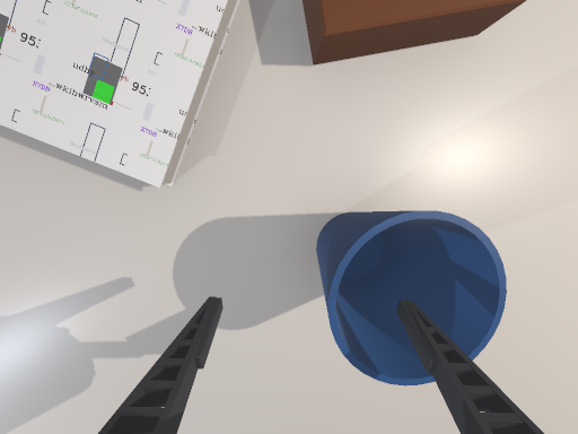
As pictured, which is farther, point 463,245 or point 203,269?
point 203,269

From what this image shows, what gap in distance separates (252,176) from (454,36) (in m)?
0.159

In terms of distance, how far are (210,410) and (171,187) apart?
0.171 meters

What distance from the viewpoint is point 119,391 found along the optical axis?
184 millimetres

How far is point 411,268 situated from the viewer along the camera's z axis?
0.494 ft

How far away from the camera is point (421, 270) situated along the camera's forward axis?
0.143 m

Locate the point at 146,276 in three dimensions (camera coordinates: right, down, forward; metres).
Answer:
(-0.099, 0.041, 0.174)

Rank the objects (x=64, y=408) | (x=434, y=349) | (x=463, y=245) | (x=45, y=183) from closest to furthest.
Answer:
1. (x=434, y=349)
2. (x=463, y=245)
3. (x=45, y=183)
4. (x=64, y=408)

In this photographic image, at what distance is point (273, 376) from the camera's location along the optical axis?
19.2 cm

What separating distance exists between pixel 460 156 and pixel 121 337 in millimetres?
274

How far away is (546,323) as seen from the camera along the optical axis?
20.4 cm

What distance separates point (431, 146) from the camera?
0.176 meters

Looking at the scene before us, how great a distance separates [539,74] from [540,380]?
0.797ft

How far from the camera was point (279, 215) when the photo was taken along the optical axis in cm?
17.5

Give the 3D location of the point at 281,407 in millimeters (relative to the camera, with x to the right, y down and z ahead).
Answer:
(-6, 149, 196)

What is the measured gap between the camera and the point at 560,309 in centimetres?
20.3

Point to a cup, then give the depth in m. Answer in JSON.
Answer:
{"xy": [408, 269], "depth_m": 0.153}

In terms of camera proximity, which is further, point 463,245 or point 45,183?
point 45,183
